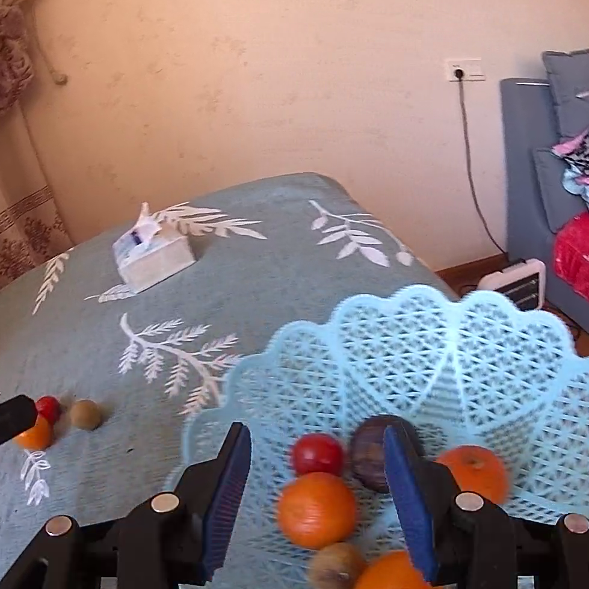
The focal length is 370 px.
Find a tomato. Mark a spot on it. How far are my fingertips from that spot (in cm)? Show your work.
Where the fingertips would meet: pixel (316, 442), depth: about 12.9 cm
Tomato: pixel (317, 455), depth: about 18.7 cm
Ahead = object depth - fingertip depth = 18.7 - 12.9 = 5.8 cm
Right of the fingertips: about 0.1 cm
Down from the fingertips: about 2.3 cm
Total distance = sqrt(ahead^2 + right^2 + down^2) = sqrt(5.8^2 + 0.1^2 + 2.3^2) = 6.2 cm
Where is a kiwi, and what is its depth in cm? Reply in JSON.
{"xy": [336, 569], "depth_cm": 13.7}
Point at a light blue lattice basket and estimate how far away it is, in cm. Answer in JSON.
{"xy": [467, 354], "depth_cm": 20.5}
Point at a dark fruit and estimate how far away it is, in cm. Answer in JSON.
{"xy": [369, 455], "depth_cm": 17.7}
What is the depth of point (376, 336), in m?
0.23
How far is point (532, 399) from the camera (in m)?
0.17
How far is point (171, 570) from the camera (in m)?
0.06
